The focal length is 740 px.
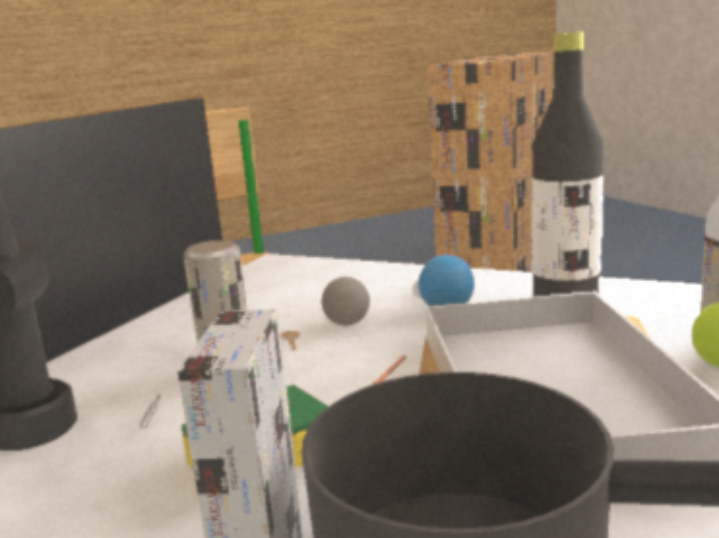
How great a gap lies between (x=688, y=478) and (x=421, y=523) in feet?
0.61

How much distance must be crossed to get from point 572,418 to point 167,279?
2.590 feet

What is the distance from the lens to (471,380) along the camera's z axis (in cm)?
48.7

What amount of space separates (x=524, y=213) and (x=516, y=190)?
0.508ft

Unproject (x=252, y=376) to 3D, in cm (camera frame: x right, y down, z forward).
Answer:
(-5.4, 5.4, 36.8)

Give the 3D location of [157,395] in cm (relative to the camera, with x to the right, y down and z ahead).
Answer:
(-19.1, 12.0, 69.2)

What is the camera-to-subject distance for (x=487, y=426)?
1.615 feet

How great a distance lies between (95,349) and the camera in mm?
833

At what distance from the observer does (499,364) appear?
70.9 cm

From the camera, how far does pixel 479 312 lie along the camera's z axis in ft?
2.57

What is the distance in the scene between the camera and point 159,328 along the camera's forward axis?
0.88 meters

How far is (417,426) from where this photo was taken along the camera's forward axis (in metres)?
0.50

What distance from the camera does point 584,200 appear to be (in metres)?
0.80

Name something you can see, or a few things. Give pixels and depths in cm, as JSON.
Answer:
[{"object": "pot", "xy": [508, 473], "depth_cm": 49.4}, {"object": "ball", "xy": [446, 281], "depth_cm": 82.7}, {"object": "box", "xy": [245, 467], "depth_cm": 37.3}]
